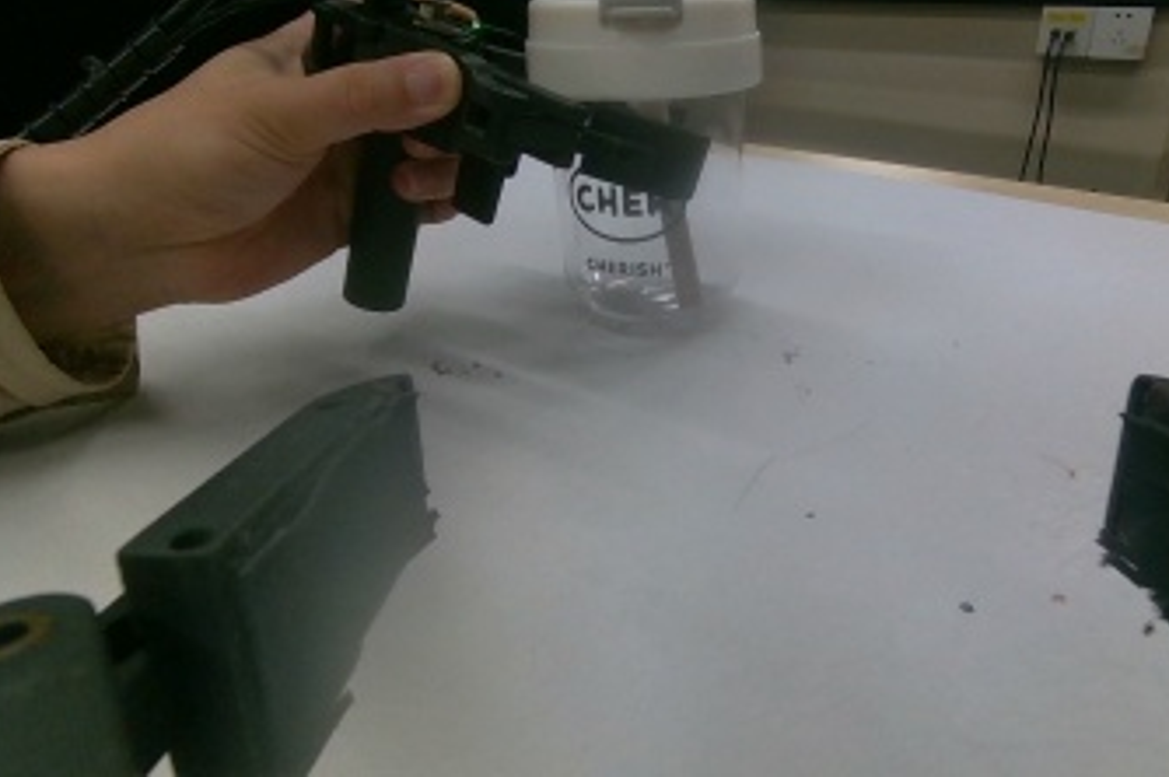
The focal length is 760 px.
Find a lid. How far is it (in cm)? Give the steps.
Position in the image: (628, 43)
Opposite edges: (526, 43), (757, 43)
Span in the image = 757 - 526 = 231 px
True span ≈ 7.8 cm
Depth = focal length * true span / span in the image = 760 * 7.8 / 231 = 25.7 cm
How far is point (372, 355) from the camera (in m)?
0.30
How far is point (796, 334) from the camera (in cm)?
29.9
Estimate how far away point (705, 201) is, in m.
0.28
